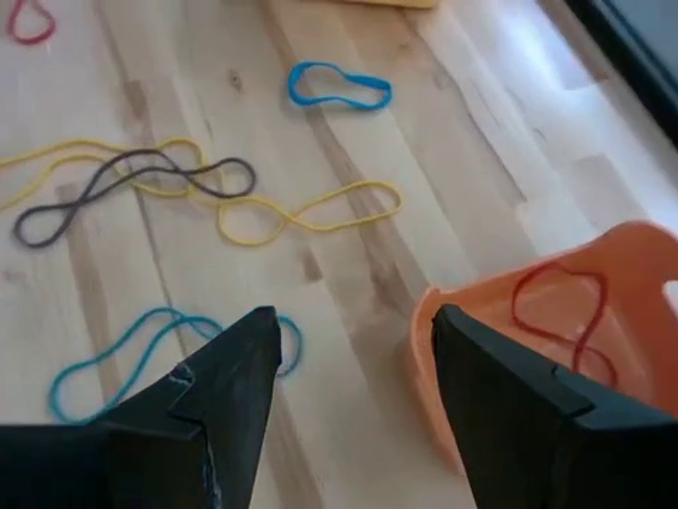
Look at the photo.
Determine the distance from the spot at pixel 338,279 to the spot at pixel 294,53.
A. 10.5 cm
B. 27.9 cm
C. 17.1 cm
C.
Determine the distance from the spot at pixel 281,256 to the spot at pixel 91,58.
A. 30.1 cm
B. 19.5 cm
B.
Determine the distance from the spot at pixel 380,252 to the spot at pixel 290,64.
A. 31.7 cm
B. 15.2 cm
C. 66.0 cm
B.
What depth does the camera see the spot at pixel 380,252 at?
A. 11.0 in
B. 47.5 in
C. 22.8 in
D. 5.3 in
A.
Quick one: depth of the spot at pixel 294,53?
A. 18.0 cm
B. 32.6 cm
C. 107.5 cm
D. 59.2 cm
B.
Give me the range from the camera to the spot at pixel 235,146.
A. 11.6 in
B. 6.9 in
A.
